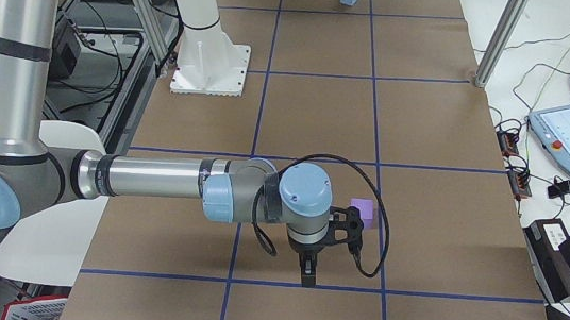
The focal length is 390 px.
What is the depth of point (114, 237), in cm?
108.6
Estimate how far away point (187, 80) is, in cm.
143.1
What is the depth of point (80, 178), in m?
0.706
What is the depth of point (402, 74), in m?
1.467
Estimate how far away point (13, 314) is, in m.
1.598
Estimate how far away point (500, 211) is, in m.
1.140
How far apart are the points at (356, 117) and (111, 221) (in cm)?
83.1
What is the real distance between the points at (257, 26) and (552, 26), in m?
1.361
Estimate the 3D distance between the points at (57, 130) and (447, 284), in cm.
139.6
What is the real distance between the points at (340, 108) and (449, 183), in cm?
44.2
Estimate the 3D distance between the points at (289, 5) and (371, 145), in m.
0.828
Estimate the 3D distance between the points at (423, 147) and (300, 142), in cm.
40.0
